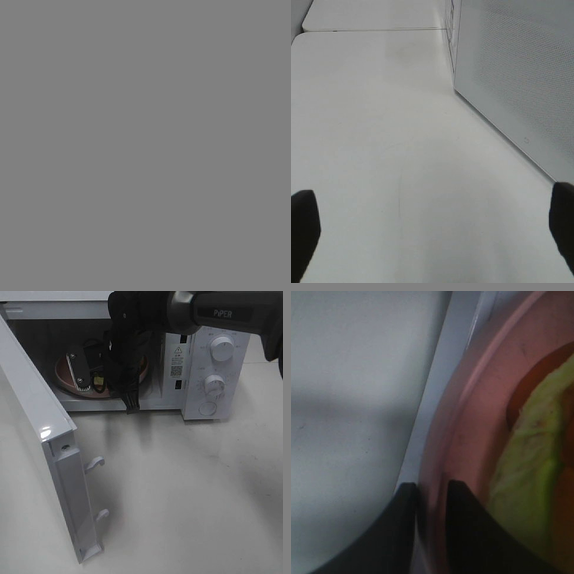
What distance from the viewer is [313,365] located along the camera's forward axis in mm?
168

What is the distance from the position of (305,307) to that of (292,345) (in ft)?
0.066

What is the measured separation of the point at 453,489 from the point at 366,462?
9.9cm

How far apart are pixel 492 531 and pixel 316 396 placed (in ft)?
0.419

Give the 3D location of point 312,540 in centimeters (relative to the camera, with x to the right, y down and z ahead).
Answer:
(-7.2, 6.5, 19.3)

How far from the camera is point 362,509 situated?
20.3cm

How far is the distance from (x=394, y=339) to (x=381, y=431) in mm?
56

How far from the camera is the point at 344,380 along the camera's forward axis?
6.95 inches

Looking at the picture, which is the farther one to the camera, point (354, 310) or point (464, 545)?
point (354, 310)

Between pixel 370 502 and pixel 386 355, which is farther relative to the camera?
pixel 370 502

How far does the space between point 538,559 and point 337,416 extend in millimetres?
139

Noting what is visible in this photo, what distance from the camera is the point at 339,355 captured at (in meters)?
0.172

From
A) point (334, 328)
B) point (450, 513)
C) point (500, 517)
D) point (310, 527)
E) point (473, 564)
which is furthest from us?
point (310, 527)

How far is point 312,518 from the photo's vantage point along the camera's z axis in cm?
18.9

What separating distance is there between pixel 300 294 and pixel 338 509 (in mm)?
123

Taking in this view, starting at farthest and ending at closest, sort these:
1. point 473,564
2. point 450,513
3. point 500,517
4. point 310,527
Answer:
point 310,527 > point 500,517 > point 450,513 > point 473,564

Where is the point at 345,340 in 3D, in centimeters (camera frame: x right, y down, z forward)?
(-4.8, -5.0, 17.1)

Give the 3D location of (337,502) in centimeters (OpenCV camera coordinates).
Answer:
(-5.8, 4.3, 19.4)

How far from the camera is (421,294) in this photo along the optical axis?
0.595 feet

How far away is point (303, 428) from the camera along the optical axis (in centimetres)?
17.4

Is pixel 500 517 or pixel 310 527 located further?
pixel 310 527

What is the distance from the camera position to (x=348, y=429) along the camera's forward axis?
0.185 meters

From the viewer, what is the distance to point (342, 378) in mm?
176
